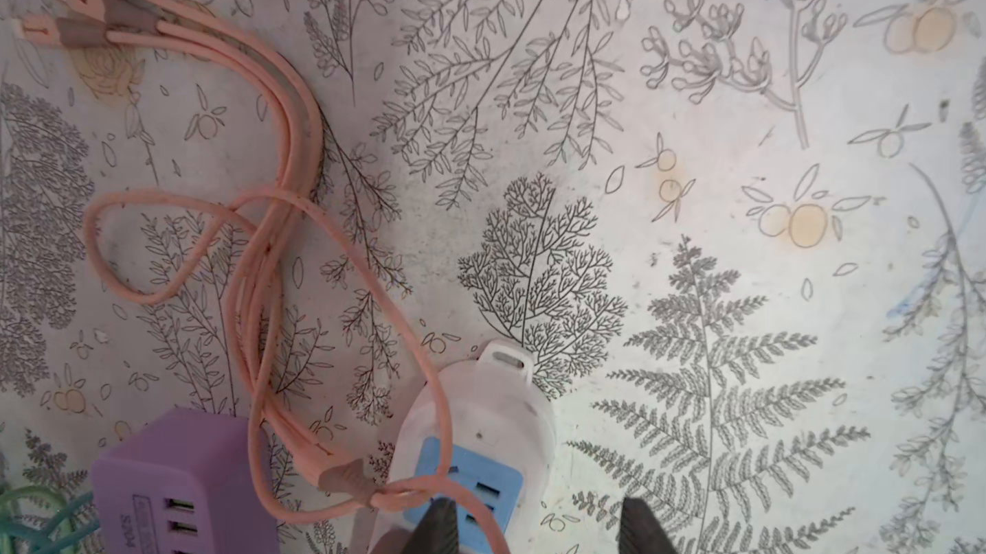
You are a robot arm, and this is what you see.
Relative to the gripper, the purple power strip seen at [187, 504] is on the left.
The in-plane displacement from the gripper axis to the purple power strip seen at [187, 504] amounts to 13 centimetres to the left and 6 centimetres down.
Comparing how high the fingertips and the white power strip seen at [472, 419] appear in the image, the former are lower.
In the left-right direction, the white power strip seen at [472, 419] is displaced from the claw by 2 centimetres to the left.
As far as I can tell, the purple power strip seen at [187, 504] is 17 centimetres from the camera.
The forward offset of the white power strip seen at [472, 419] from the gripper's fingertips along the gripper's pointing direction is 5 centimetres.
